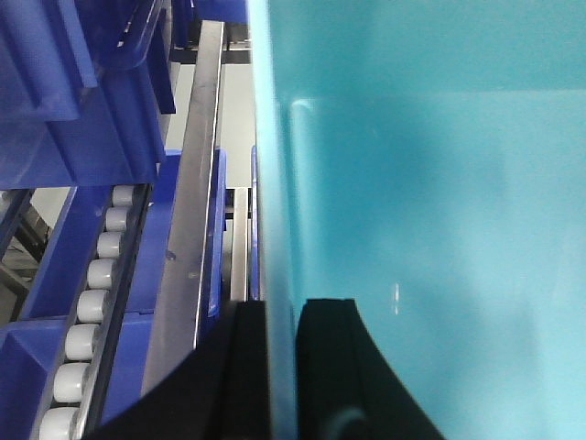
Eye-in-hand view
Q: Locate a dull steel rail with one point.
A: (189, 228)
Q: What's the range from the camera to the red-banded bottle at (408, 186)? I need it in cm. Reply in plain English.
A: I don't see any red-banded bottle in this image.
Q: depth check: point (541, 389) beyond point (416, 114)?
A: No.
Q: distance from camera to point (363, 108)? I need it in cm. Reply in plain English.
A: It's about 22.7 centimetres away.
